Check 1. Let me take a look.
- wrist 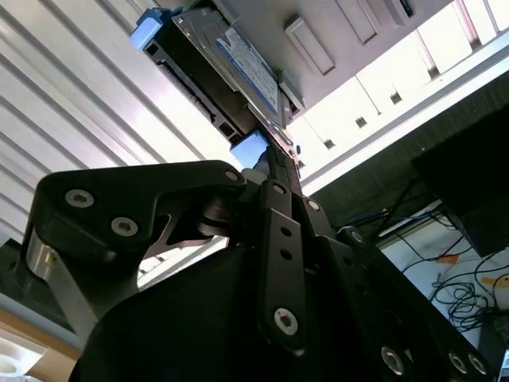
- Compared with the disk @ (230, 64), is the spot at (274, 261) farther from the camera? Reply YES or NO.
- NO
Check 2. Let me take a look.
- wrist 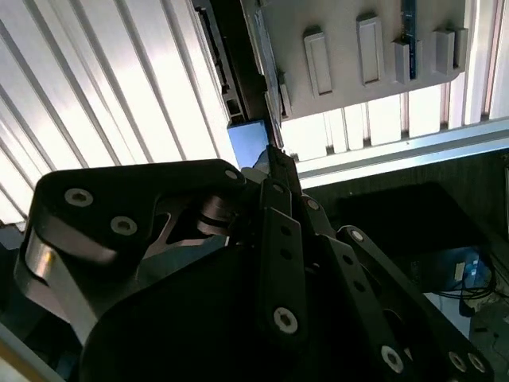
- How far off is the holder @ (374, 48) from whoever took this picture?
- 0.273 m
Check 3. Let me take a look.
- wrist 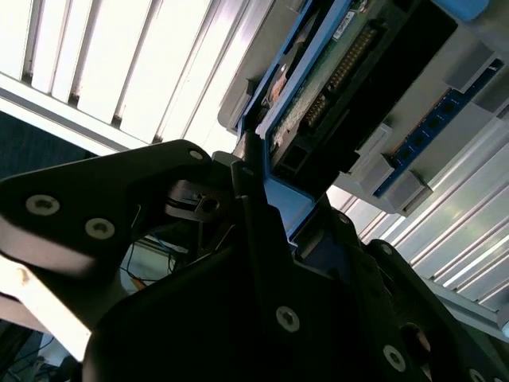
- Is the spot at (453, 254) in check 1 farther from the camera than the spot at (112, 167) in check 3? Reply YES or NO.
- YES
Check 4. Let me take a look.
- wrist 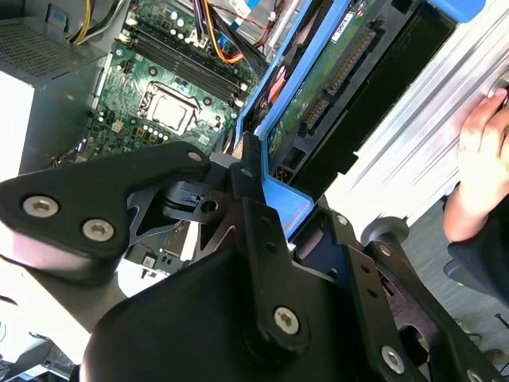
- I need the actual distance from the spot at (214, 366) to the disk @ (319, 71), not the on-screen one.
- 0.111 m
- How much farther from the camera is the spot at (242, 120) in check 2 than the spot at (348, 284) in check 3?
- 0.080 m
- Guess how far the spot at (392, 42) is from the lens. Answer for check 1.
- 0.279 m
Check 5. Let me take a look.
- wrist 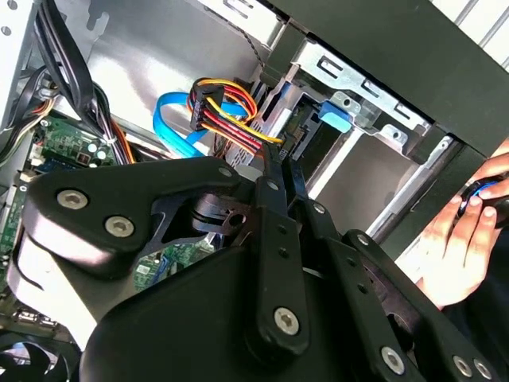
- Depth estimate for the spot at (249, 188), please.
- 0.125 m
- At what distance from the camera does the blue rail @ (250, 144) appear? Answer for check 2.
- 0.172 m
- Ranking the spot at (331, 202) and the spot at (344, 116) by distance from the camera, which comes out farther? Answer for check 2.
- the spot at (331, 202)
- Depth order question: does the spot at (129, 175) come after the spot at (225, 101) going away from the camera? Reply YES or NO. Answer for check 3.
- NO
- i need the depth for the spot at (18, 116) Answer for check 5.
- 0.211 m
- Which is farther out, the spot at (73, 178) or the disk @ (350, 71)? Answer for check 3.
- the disk @ (350, 71)
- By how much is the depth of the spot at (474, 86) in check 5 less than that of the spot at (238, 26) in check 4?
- 0.176 m
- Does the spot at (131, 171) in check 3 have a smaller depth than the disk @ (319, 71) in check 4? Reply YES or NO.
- YES
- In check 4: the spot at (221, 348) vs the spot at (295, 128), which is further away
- the spot at (295, 128)
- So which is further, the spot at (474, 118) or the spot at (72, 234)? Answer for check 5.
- the spot at (474, 118)
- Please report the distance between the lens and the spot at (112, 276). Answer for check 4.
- 0.071 m
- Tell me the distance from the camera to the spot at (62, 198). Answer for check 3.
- 0.073 m
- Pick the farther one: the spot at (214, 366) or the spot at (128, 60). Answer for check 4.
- the spot at (128, 60)
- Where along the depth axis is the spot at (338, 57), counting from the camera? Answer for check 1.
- 0.285 m
